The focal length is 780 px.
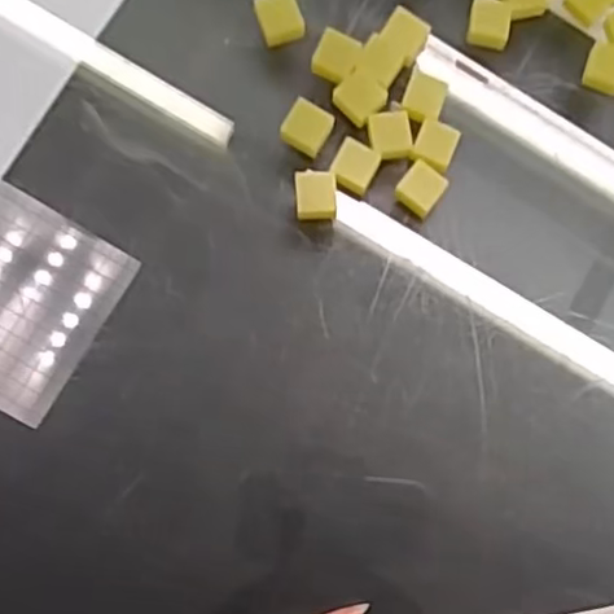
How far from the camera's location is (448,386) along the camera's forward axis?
878 millimetres

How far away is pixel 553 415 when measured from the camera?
0.875m

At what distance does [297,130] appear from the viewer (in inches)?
8.44

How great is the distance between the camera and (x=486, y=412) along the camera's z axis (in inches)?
34.83

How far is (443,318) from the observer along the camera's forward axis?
0.876 metres

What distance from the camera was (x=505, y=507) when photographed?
34.57 inches

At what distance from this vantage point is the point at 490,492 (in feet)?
2.923
